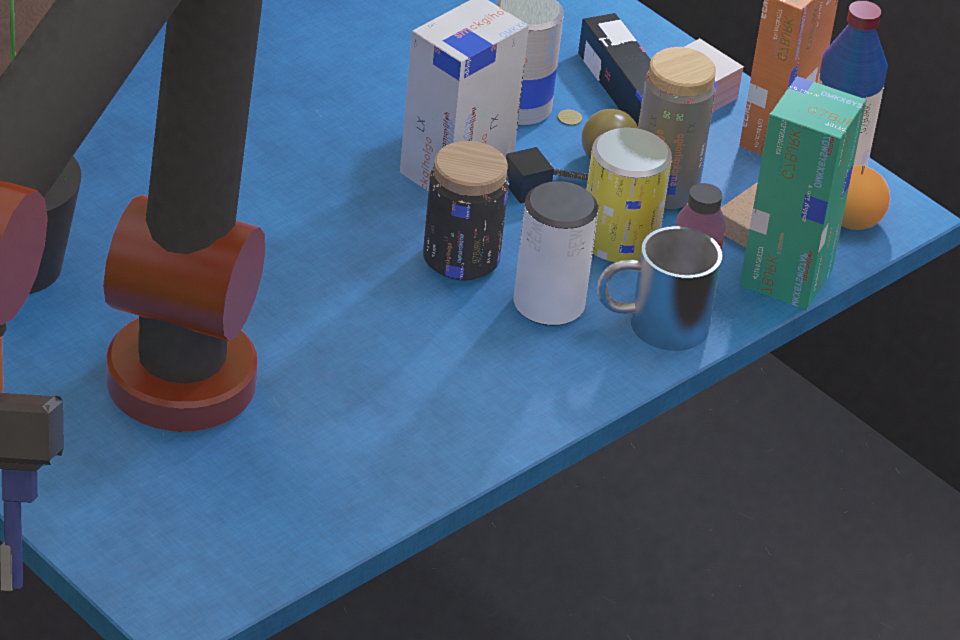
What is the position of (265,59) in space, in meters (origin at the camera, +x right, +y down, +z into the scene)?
(-0.214, -0.260, 3.201)

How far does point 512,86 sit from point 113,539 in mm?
636

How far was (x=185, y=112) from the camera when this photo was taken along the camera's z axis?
2.62 meters

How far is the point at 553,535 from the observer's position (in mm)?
3596

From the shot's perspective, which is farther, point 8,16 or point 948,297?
point 948,297

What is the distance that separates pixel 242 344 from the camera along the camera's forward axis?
2.81 metres

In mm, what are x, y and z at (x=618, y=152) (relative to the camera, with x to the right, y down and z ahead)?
(127, -154, 2950)

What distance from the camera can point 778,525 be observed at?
363.9cm

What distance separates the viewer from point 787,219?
9.582 ft

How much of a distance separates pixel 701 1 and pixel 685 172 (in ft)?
2.34

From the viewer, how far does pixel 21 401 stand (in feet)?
7.64

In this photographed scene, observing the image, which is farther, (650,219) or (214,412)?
(650,219)

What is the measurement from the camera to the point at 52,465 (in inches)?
107.43

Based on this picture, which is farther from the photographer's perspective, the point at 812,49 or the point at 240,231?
the point at 812,49

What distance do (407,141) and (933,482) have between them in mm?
964

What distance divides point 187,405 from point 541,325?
35.8 centimetres

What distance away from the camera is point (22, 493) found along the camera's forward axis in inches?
92.42

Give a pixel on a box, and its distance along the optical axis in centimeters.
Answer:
[802, 192], 289.6 centimeters
